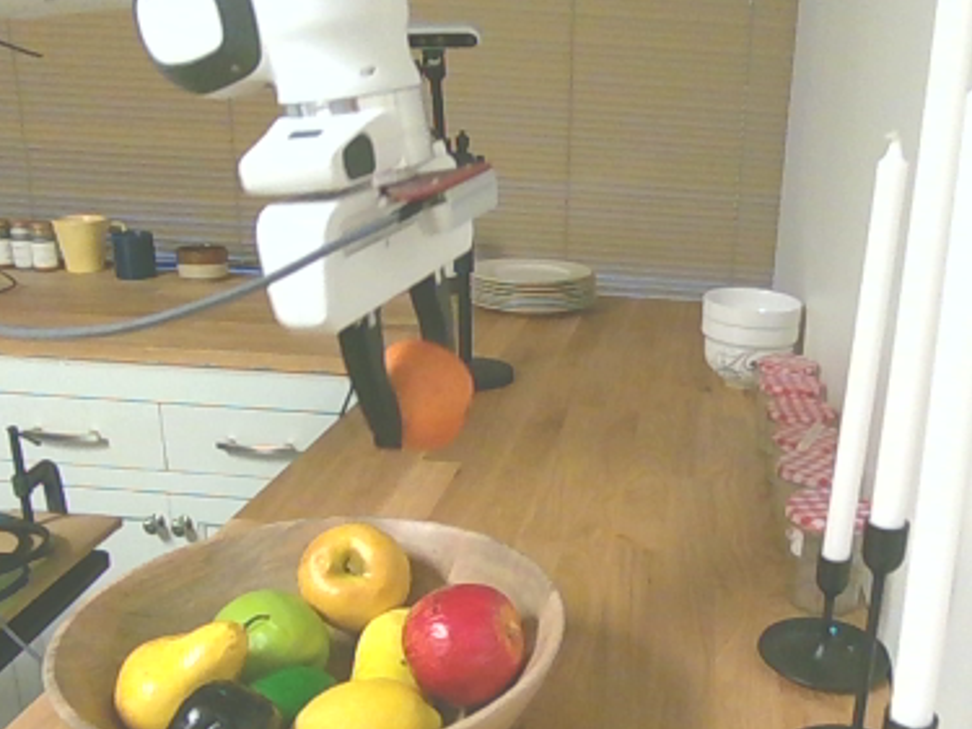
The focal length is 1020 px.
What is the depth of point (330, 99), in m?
0.60
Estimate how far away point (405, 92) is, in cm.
62.1
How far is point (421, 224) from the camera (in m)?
0.69
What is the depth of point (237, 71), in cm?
62.0
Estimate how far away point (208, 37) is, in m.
0.60
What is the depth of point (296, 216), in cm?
58.1
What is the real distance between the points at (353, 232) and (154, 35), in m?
0.17
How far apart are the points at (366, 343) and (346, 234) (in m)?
0.07
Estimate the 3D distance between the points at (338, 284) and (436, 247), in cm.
12.1
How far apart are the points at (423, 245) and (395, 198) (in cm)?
4.1
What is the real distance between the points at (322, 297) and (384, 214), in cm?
9.0
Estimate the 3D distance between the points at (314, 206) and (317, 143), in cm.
3.5
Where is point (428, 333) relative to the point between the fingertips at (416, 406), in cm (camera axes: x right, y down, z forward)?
0.7, -5.3, 1.1
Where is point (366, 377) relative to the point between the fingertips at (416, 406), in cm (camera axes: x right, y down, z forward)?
-2.1, -1.8, -5.6
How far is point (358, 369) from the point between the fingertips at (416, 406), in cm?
6.8
